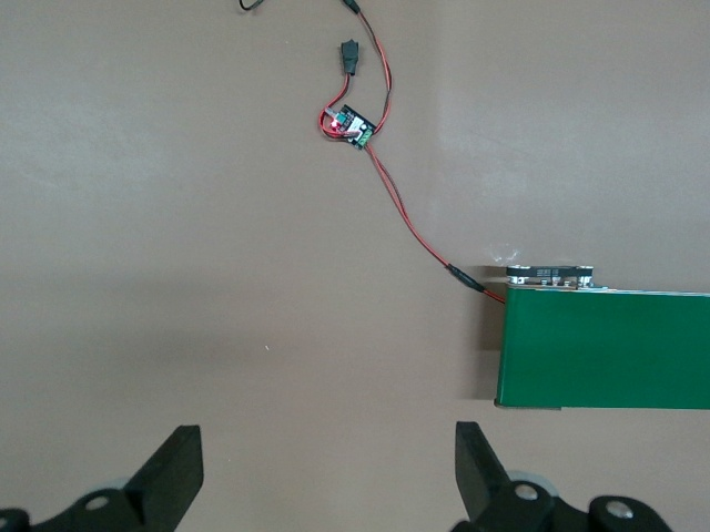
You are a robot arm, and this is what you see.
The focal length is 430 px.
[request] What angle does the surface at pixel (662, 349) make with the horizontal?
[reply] 2°.
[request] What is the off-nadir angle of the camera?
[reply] 8°.
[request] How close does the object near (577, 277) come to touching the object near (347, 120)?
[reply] 22.9 centimetres.
